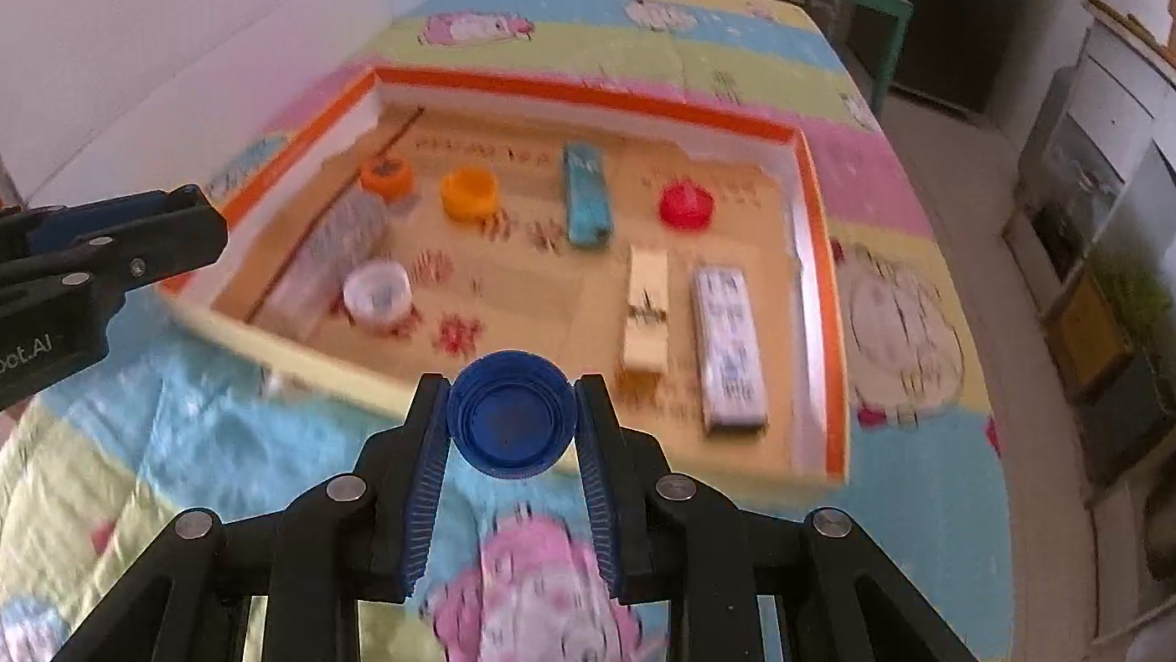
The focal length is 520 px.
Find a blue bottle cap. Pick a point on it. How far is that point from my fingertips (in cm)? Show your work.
Where the fingertips would meet: at (520, 397), depth ≈ 12.9 cm
Blue bottle cap: at (508, 405), depth ≈ 11.9 cm
Forward = object depth − fingertip depth = 11.9 − 12.9 = -1.0 cm
Right of the fingertips ≈ -0.3 cm
Down from the fingertips ≈ -0.1 cm
Total distance = √(forward² + right² + down²) = √((-1.0)² + (-0.3)² + (-0.1)²) = 1.0 cm
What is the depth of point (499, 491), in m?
0.173
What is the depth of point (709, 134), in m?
0.306
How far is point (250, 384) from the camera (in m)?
0.204
